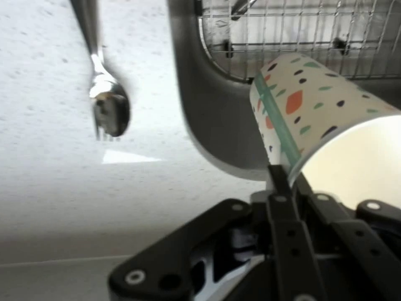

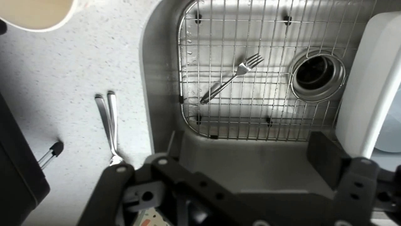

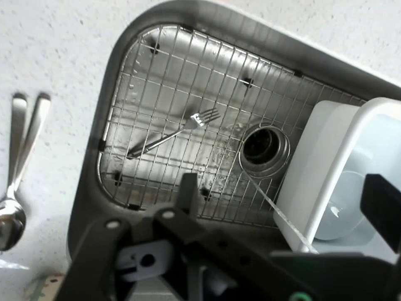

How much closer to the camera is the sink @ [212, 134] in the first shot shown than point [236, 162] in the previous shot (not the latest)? 0.205 m.
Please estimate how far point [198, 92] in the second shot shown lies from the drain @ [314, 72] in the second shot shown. 0.294 m.
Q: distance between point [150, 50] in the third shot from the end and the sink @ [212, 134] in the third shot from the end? 0.148 m.
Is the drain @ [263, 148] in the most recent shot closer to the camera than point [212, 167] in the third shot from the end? No.
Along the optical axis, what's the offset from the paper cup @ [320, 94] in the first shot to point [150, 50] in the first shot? 0.095 m.
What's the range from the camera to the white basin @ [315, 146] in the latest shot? 0.582 m.
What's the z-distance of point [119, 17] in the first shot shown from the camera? 0.236 m.
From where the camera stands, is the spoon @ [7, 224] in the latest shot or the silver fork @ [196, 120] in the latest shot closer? The spoon.
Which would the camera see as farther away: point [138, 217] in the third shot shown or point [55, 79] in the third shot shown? Point [138, 217] in the third shot shown.
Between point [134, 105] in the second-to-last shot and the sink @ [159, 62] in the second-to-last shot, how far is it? 0.109 m.
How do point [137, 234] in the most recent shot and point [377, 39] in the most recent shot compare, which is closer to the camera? Point [137, 234] in the most recent shot.
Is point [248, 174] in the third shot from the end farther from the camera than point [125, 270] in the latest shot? Yes.
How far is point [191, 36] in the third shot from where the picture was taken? 0.531 m.
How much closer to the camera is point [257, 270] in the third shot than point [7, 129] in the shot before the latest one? 0.199 m.
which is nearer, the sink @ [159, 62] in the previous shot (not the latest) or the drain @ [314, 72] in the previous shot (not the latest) The sink.
